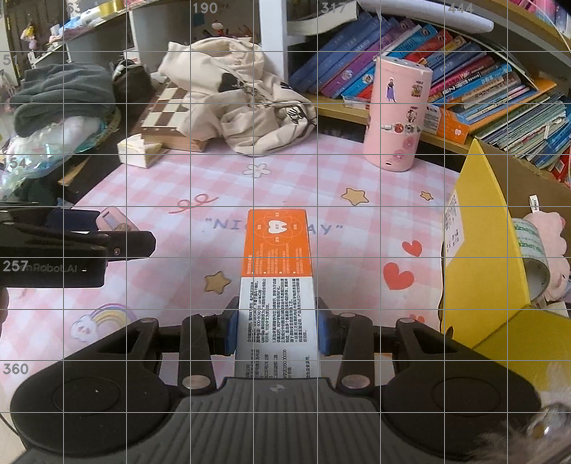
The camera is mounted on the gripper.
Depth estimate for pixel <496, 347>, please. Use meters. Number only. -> 0.127
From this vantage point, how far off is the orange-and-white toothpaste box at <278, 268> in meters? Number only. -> 0.136
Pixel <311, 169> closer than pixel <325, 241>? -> No
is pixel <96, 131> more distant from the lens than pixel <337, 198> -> Yes
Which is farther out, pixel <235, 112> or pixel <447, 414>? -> pixel <235, 112>
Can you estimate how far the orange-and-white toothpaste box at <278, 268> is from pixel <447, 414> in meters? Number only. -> 0.105
